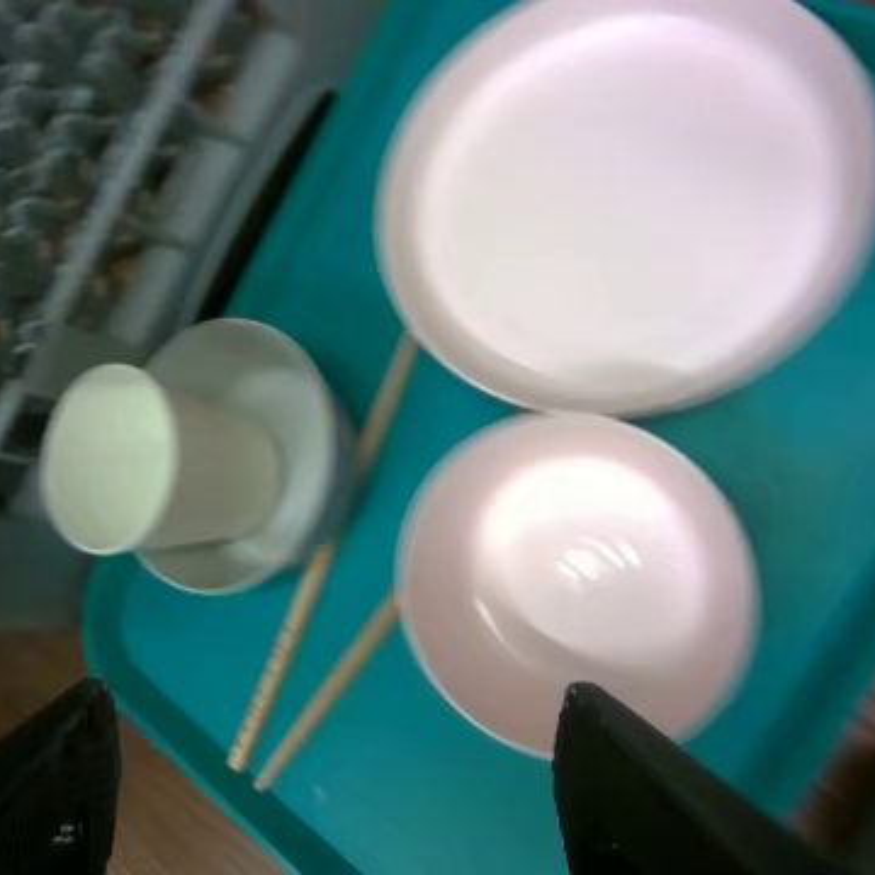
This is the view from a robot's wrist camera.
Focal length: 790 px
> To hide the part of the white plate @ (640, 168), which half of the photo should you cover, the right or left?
right
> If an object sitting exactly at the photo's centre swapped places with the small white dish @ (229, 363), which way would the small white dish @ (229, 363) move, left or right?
right
